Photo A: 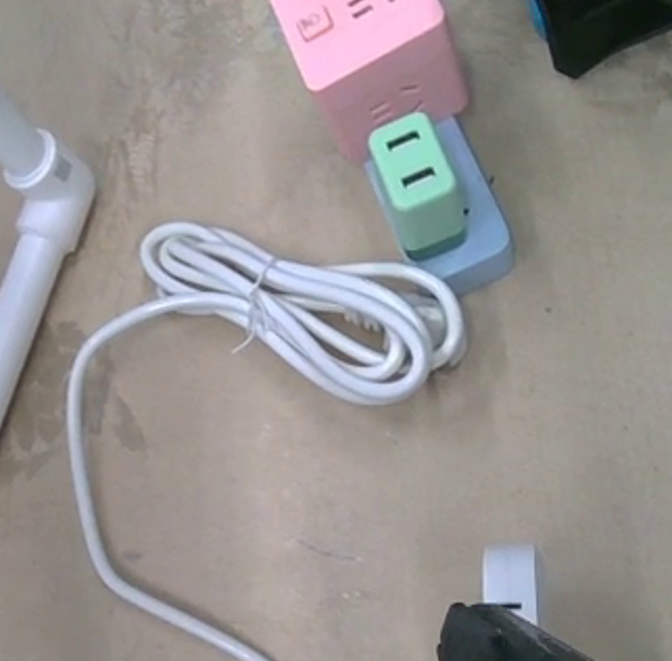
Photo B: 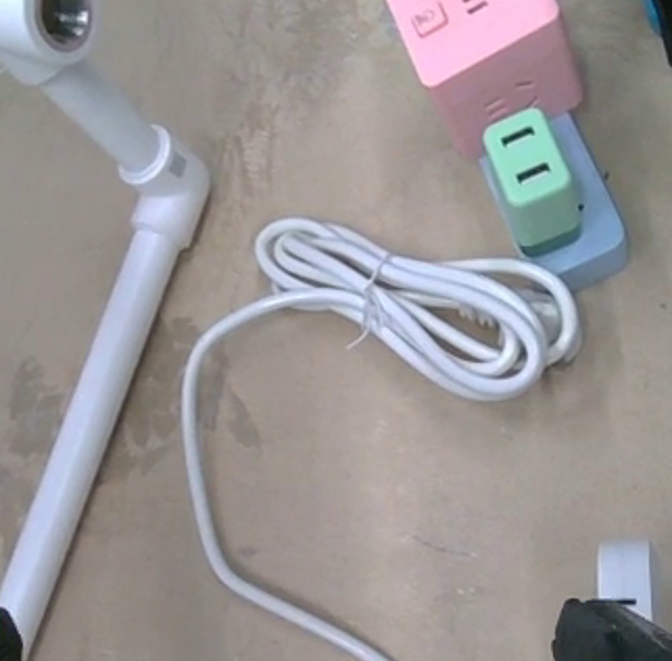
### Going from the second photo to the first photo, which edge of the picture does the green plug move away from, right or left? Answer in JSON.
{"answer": "right"}

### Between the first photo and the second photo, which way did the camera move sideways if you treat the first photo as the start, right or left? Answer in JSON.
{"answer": "left"}

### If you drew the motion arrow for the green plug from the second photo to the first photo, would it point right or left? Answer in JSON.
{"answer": "left"}

